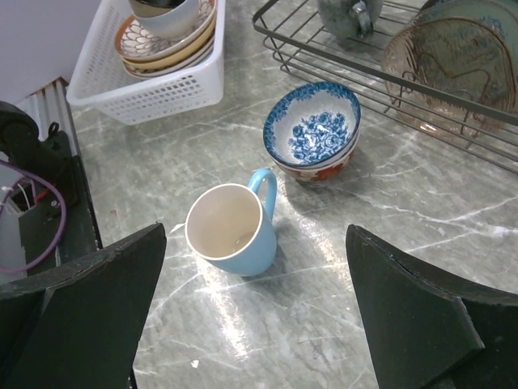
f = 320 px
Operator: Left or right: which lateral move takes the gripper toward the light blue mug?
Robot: Left.
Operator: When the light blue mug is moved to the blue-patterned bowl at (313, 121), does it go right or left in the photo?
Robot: Right.
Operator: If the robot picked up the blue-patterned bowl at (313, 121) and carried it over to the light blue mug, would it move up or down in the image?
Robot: Down.
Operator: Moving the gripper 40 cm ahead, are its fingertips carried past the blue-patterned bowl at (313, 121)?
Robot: Yes.
